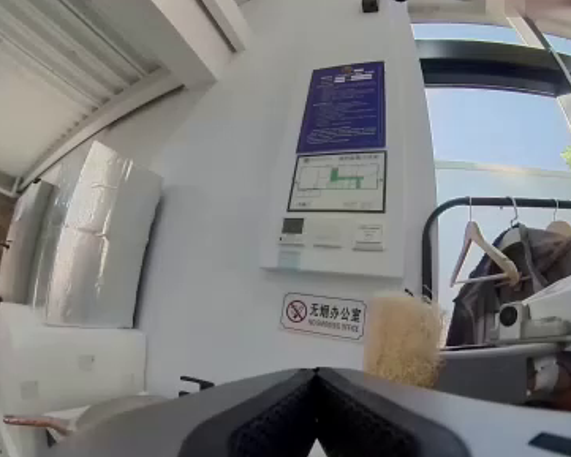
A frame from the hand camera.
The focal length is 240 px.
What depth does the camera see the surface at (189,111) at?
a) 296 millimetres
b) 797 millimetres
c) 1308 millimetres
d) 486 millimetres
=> c) 1308 millimetres
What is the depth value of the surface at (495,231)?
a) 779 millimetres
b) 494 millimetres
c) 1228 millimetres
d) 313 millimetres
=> b) 494 millimetres
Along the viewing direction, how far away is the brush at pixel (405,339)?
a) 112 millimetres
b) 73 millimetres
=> a) 112 millimetres
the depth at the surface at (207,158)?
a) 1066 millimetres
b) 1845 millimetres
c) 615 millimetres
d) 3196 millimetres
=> a) 1066 millimetres
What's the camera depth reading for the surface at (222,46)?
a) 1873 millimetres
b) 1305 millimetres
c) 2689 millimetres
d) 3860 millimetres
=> b) 1305 millimetres
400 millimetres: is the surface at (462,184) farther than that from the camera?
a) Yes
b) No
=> a) Yes
